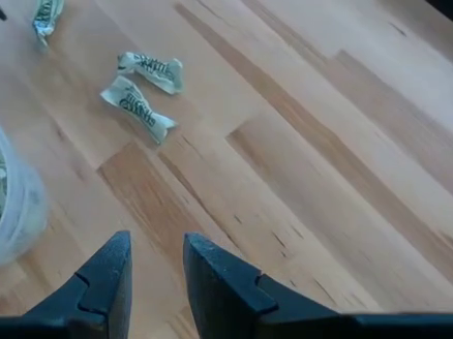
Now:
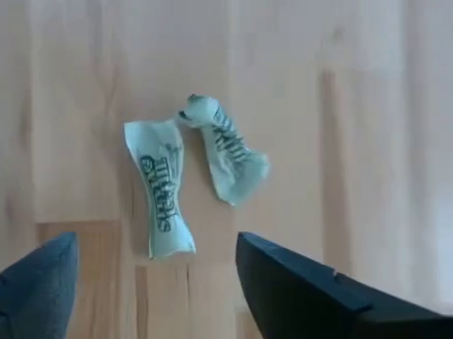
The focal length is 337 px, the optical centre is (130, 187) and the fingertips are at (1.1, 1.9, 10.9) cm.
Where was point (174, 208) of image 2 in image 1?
[149, 109]
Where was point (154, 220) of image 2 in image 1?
[146, 124]
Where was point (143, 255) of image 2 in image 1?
[155, 146]
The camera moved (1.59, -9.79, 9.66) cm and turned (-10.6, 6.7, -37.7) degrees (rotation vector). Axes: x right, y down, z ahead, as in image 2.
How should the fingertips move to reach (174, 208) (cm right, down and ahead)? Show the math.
Same point in image 1: (149, 109)
Lens distortion: small
Without the rotation = (149, 109) rotated by (10.6, -6.7, 37.7) degrees = (179, 62)
Shift in y = 62 - 208 = -146 px
Pixels from centre = 62 - 187 = -125 px
Depth = (focal length * move down - pixels from centre * move ahead) / shift = (337 * (-9.79) - (-125) * 9.66) / (-146) = (-3299.23 - (-1207.5)) / (-146) = -2091.73 / (-146) = 14.3 cm
Right of the camera = (x - centre x) * depth / focal length = (174 - 130) * 14.3 / 337 = 1.9 cm
Down from the camera = (y - centre y) * depth / focal length = (208 - 187) * 14.3 / 337 = 0.9 cm
Offset = (right, down, depth) - fingertips = (1.9, 0.9, 14.3) - (1.1, 1.9, 10.9) = (0.8, -1.0, 3.4) cm
Is that point where the fingertips would close? no
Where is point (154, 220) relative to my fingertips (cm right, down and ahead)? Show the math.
Same point in image 1: (146, 124)
Lens distortion: small
Without the rotation = (146, 124) rotated by (10.6, -6.7, 37.7) degrees = (166, 73)
Shift in y = 73 - 220 = -147 px
Pixels from centre = 73 - 187 = -114 px
Depth = (focal length * move down - pixels from centre * move ahead) / shift = (337 * (-9.79) - (-114) * 9.66) / (-147) = (-3299.23 - (-1101.24)) / (-147) = -2197.99 / (-147) = 15.0 cm
Right of the camera = (x - centre x) * depth / focal length = (154 - 130) * 15.0 / 337 = 1.1 cm
Down from the camera = (y - centre y) * depth / focal length = (220 - 187) * 15.0 / 337 = 1.5 cm
Offset = (right, down, depth) - fingertips = (1.1, 1.5, 15.0) - (1.1, 1.9, 10.9) = (0.0, -0.4, 4.1) cm
Is that point where the fingertips would close? no
